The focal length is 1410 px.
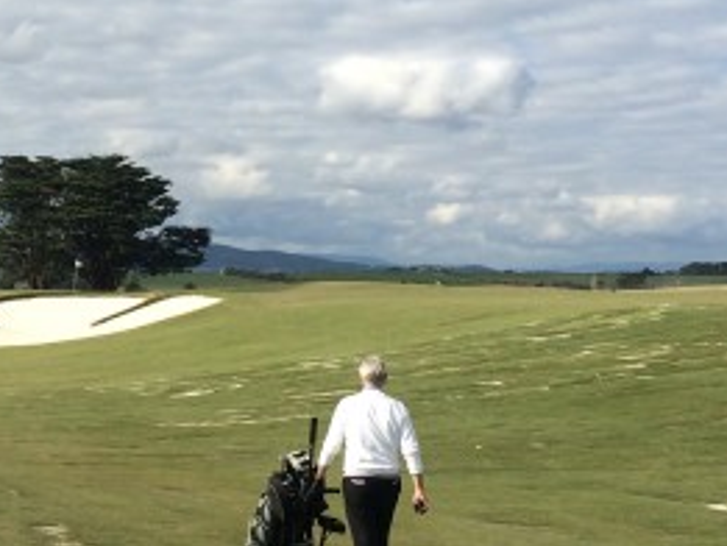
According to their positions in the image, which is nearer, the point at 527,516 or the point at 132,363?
the point at 527,516

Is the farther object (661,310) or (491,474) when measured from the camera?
(661,310)

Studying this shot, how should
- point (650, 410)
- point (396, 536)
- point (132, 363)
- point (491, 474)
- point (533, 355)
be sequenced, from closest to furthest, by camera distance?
point (396, 536) → point (491, 474) → point (650, 410) → point (533, 355) → point (132, 363)

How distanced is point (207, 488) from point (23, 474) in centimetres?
366

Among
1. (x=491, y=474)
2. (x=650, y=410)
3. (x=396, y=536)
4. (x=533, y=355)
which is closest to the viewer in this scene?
(x=396, y=536)

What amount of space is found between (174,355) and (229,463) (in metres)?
35.6

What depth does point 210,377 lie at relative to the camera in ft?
178

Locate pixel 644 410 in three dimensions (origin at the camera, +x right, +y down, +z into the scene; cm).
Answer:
(737, 363, 3769)

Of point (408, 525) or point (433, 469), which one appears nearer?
point (408, 525)

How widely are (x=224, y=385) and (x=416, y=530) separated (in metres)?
29.8

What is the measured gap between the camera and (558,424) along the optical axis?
36774 millimetres

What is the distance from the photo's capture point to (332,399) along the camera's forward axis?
4443 centimetres

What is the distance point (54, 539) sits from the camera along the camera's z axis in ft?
60.8

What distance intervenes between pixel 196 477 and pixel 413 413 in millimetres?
12690

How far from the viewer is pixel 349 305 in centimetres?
7741

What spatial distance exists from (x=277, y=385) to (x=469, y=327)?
15168 mm

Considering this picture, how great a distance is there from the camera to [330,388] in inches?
1849

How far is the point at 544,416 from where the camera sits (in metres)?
38.3

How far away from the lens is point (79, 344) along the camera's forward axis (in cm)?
7796

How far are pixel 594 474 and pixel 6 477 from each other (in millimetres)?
11825

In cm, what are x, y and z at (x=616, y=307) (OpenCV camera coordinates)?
(1090, 152, 6184)

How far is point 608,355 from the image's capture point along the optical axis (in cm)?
4815

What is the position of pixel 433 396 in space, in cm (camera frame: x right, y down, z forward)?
(211, 379, 4332)
